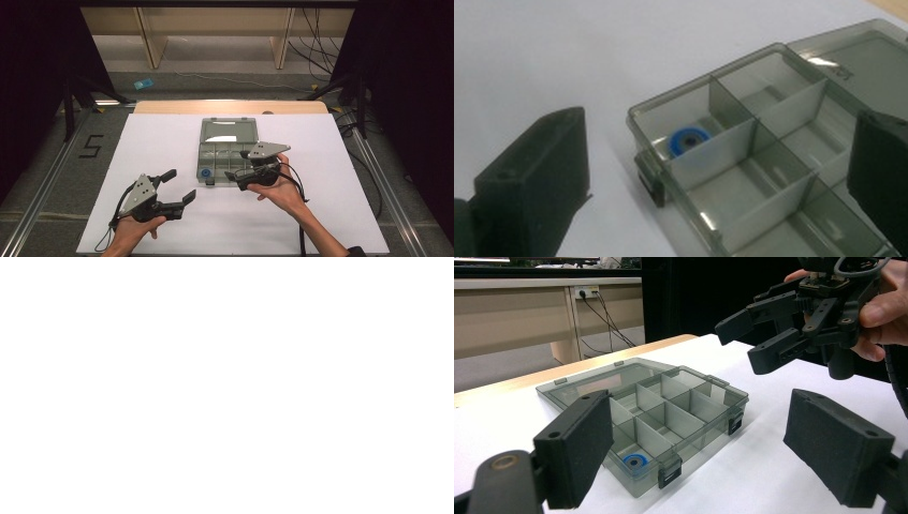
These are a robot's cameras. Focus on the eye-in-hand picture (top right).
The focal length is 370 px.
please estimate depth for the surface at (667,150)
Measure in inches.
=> 10.3 inches
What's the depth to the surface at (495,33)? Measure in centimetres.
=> 36.3 centimetres
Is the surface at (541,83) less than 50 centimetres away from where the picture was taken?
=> yes
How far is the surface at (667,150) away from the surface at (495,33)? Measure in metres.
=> 0.230 metres
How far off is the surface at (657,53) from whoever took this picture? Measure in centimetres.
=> 33.8 centimetres
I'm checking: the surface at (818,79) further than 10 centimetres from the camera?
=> yes
